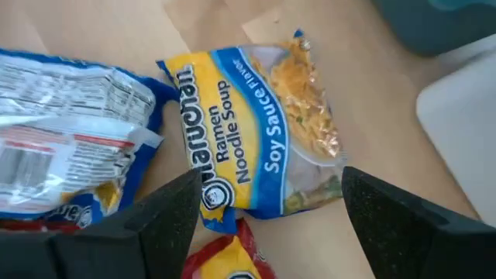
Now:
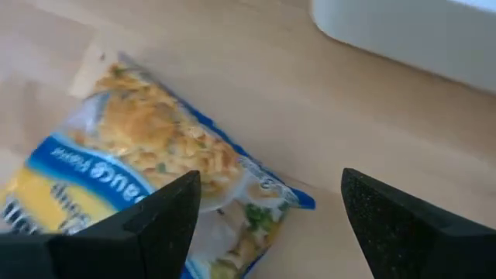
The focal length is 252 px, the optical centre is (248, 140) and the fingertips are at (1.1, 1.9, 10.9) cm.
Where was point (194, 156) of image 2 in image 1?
[321, 126]
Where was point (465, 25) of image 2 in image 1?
out of view
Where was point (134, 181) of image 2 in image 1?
[279, 115]
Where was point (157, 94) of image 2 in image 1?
[314, 77]
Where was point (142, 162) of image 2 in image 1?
[290, 108]
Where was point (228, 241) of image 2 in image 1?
[310, 186]
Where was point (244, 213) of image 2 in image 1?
[328, 179]
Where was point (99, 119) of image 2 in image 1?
[275, 64]
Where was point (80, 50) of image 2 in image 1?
[266, 5]
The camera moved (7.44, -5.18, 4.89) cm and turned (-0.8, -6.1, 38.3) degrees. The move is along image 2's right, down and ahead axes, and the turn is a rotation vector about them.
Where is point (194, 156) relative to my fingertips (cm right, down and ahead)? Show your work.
In image 1: (321, 126)
Lens distortion: small
Without the rotation = (321, 126) rotated by (0.8, 6.1, -38.3) degrees = (322, 70)
Disparity in x = 322 - 194 = 128 px
Pixels from centre = 322 - 248 = 74 px
Depth = (focal length × move right - pixels from centre × move ahead) / disparity = (252 × 7.44 - 74 × 4.89) / 128 = (1874.88 - 361.86) / 128 = 1513.02 / 128 = 11.8 cm
Right of the camera = (x - centre x) × depth / focal length = (194 - 248) × 11.8 / 252 = -2.5 cm
Down from the camera = (y - centre y) × depth / focal length = (156 - 140) × 11.8 / 252 = 0.7 cm
From the fingertips = (right, down, depth) - fingertips = (-2.5, 0.7, 11.8) - (1.1, 1.9, 10.9) = (-3.6, -1.2, 0.9) cm
Between the fingers? maybe
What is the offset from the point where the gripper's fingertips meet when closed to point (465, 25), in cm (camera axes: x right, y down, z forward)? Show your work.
In image 1: out of view, so can't triangulate
Depth by eye ≈ 10.8 cm
Right of the camera = (x - centre x) × depth / focal length = (465 - 248) × 10.8 / 252 = 9.3 cm
Down from the camera = (y - centre y) × depth / focal length = (25 - 140) × 10.8 / 252 = -4.9 cm
From the fingertips = (right, down, depth) - fingertips = (9.3, -4.9, 10.8) - (1.1, 1.9, 10.9) = (8.2, -6.8, -0.1) cm
Between the fingers? no
